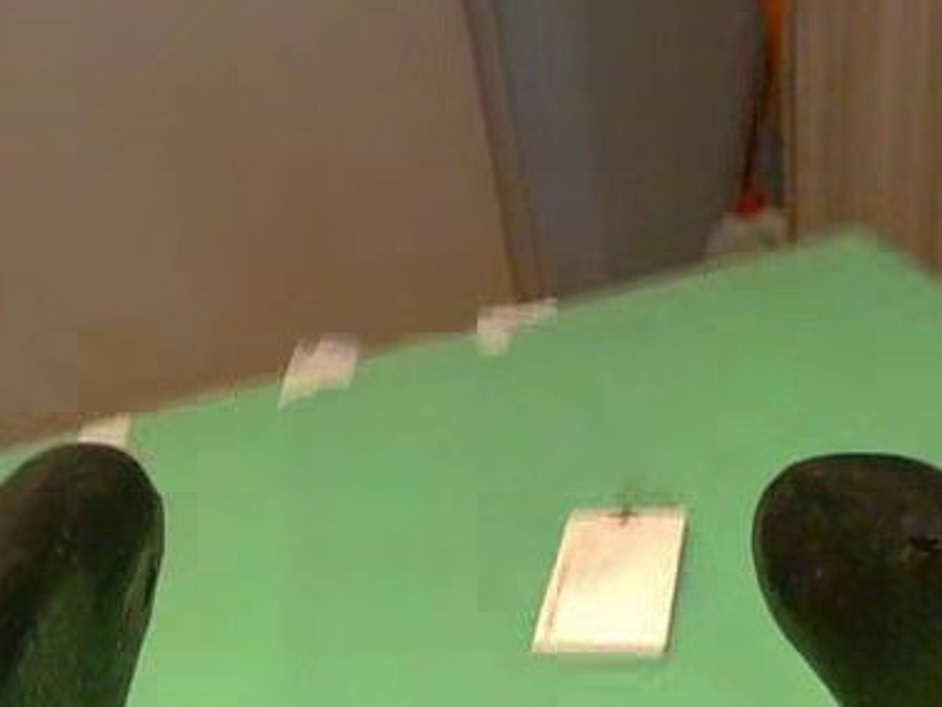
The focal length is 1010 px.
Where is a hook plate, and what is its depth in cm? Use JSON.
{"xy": [613, 583], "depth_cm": 37.8}
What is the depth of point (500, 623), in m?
0.380
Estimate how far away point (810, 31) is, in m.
0.839
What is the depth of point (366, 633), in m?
0.395
